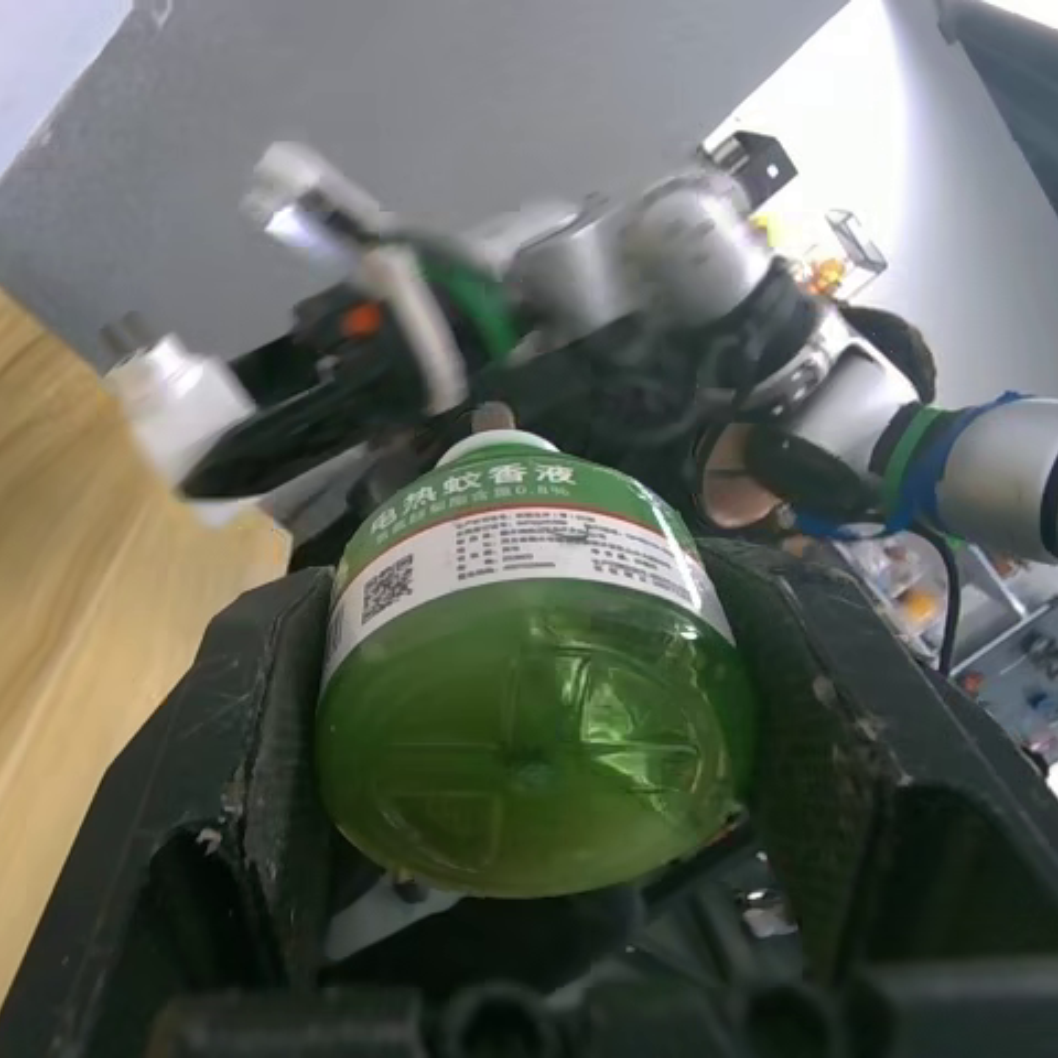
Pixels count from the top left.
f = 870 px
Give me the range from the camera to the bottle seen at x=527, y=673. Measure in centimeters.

~7.1 centimeters

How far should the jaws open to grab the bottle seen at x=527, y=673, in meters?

~0.037 meters

